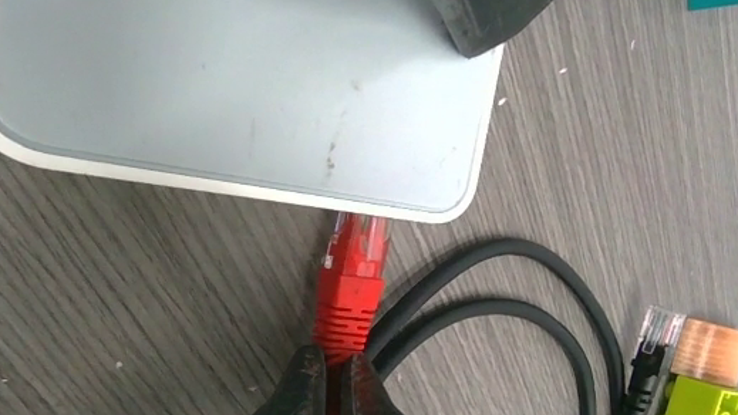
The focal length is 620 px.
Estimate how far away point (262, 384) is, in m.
0.149
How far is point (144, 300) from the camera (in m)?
0.128
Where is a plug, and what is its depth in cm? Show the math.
Location: (361, 243)
Edge pixels: (318, 284), (381, 293)
Span in pixels = sqrt((381 - 318)^2 + (293 - 284)^2) = 64 px
Physical span ≈ 1.4 cm
Distance = focal length * physical span / span in pixels = 620 * 1.4 / 64 = 13.6 cm
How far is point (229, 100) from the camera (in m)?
0.100
